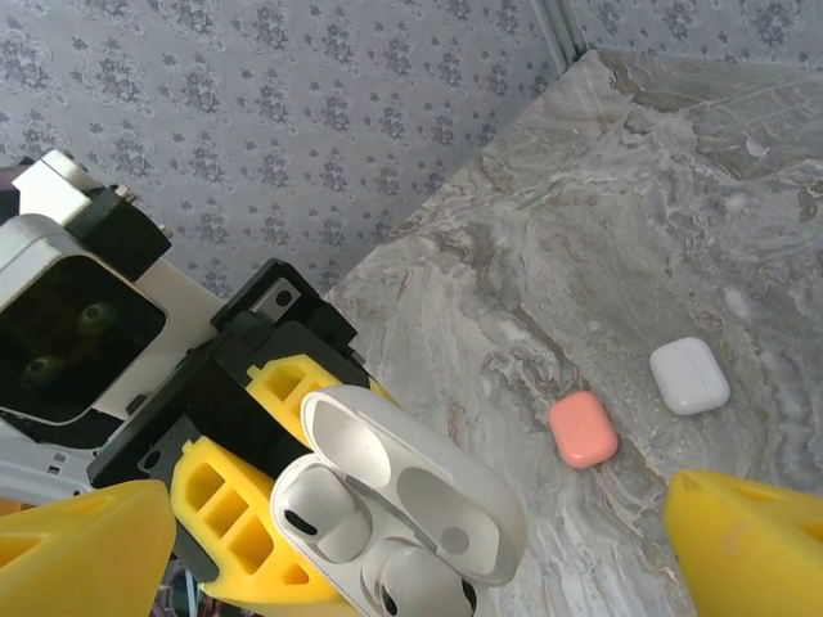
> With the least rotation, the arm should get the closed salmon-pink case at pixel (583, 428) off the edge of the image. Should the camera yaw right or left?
left
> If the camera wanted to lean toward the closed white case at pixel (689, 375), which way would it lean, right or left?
right
